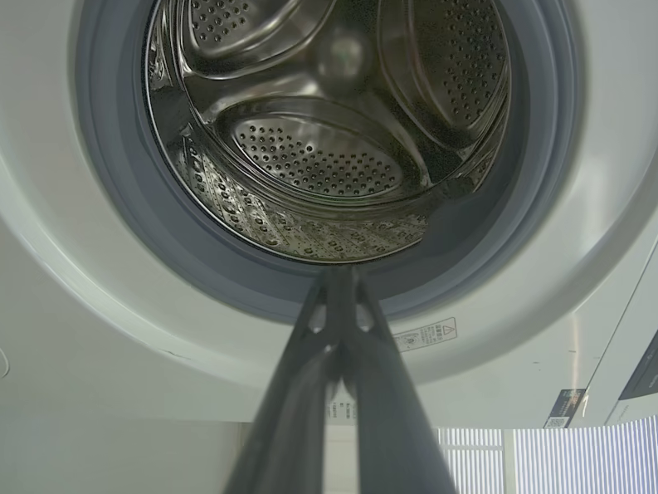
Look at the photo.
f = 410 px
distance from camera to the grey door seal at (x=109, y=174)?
32.5 cm
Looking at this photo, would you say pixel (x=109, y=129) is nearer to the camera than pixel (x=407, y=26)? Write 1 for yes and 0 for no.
1
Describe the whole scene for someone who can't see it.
The camera looks into the open round mouth of a white front-loading machine, with a shiny metal drum full of small holes and a grey rubber seal around it. The gripper reaches up from the bottom of the picture towards the opening. A few small printed labels are on the white surface, and a striped, bright area shows at the bottom right.
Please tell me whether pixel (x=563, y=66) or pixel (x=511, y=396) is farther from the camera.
pixel (x=511, y=396)
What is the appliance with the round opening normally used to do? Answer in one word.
Washing
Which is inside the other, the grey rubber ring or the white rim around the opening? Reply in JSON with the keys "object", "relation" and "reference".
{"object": "grey rubber ring", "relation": "inside", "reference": "white rim"}
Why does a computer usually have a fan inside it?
The fan moves air over the parts to keep them from overheating.
